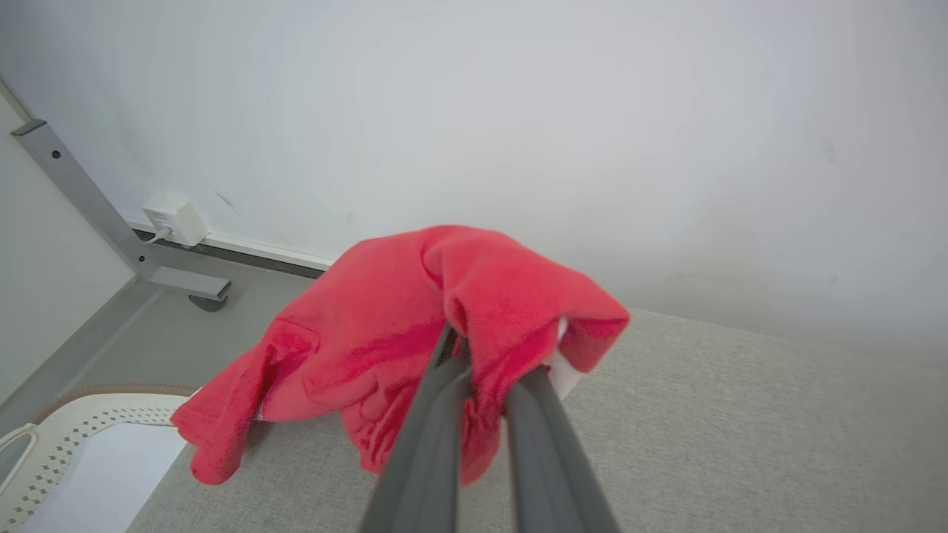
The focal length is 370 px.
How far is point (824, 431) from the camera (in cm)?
23.5
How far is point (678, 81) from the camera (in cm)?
35.5
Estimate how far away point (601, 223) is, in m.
0.49
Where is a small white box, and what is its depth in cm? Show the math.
Location: (175, 219)
Edge pixels: (158, 195), (193, 245)
Size in pixels = sqrt((193 - 158)^2 + (245 - 195)^2) = 61 px
Physical size: about 11.9 cm
Distance = focal length * physical size / size in pixels = 370 * 11.9 / 61 = 72.2 cm
